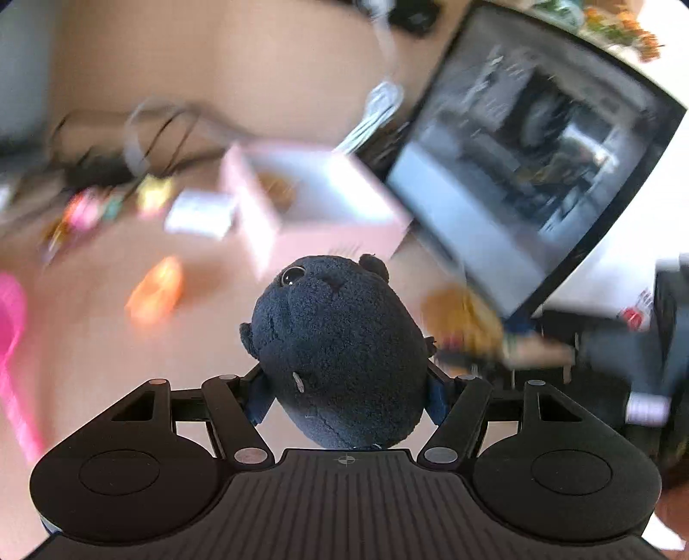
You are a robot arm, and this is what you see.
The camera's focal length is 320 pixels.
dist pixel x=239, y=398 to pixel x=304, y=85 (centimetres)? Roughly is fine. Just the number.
50
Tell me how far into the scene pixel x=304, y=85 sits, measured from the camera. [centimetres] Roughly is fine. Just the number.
45
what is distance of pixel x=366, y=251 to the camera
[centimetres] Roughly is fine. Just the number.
42
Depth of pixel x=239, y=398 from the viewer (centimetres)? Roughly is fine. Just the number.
9
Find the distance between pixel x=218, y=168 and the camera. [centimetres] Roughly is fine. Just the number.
46
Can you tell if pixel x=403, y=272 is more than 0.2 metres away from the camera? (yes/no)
yes
